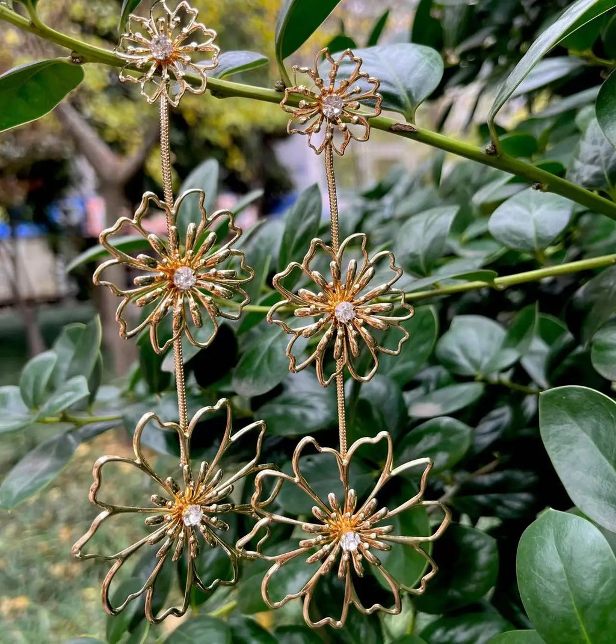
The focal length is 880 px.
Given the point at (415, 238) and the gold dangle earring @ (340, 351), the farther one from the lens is the point at (415, 238).
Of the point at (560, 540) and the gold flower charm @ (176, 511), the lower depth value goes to the point at (560, 540).
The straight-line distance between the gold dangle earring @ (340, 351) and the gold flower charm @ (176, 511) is 1.8 inches.
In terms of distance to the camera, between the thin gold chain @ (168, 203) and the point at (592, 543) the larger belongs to the thin gold chain @ (168, 203).
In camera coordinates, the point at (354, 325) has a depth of 7.0 inches.
